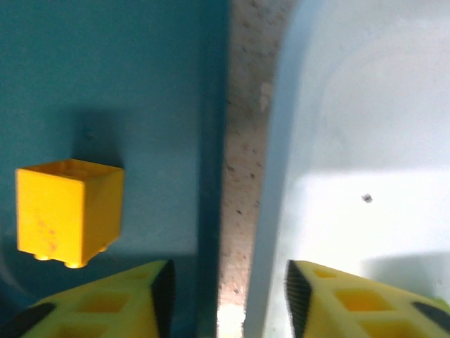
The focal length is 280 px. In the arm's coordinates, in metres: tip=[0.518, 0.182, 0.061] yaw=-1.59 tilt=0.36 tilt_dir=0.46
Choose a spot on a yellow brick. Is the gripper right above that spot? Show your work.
Yellow brick: at (67, 211)
Spot straight below the gripper: (244, 230)
Offset right in the image ≈ -0.071 m
Offset up in the image ≈ 0.016 m
Image right, in the arm's axes = (cos(yaw), sin(yaw)) = (cos(-1.59), sin(-1.59)) = (-0.019, -1.000)
Image up, in the arm's axes = (-sin(yaw), cos(yaw)) = (1.000, -0.019)
Move = offset right * image right + offset up * image up = -0.071 * (-0.019, -1.000) + 0.016 * (1.000, -0.019) = (0.017, 0.071) m
Goal = tip + move = (0.518, 0.182) + (0.017, 0.071) = (0.535, 0.253) m
Distance to move = sqrt(0.017^2 + 0.071^2) = 0.073 m
Lined up (within 0.02 m)? 0.073 >= 0.02, so no
